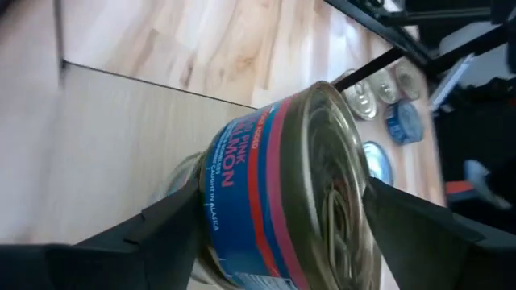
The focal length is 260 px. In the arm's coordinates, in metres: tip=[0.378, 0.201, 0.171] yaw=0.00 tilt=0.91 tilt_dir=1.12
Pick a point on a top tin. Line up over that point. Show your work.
Top tin: at (281, 193)
Going straight down, the gripper lands at: (284, 192)
Gap right in the image ≈ -0.019 m
Gap up in the image ≈ -0.009 m
Image right, in the arm's axes = (cos(yaw), sin(yaw)) = (cos(0.00), sin(0.00)) = (1.000, 0.000)
Image up, in the arm's axes = (-sin(yaw), cos(yaw)) = (0.000, 1.000)
Move = gap right × image right + gap up × image up = -0.019 × (1.000, 0.000) + (-0.009) × (0.000, 1.000) = (-0.019, -0.009) m
New position = tip + move = (0.378, 0.201) + (-0.019, -0.009) = (0.359, 0.192) m
Distance to move = √((-0.019)² + (-0.009)²) = 0.021 m
Lined up before the move (within 0.02 m)? 0.021 ≥ 0.02, so no
